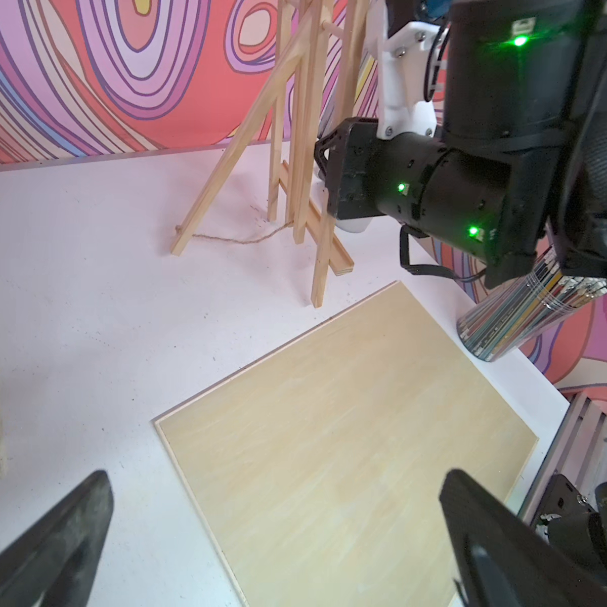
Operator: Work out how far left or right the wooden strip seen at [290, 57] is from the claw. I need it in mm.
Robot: 13 millimeters to the right or so.
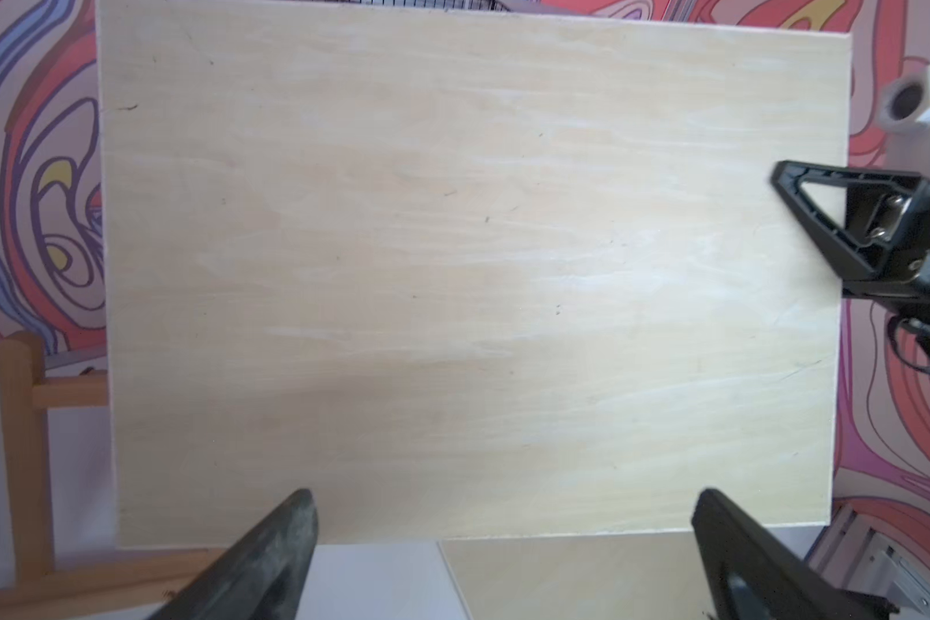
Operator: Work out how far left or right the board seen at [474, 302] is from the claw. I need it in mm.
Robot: 18 millimeters to the left or so.
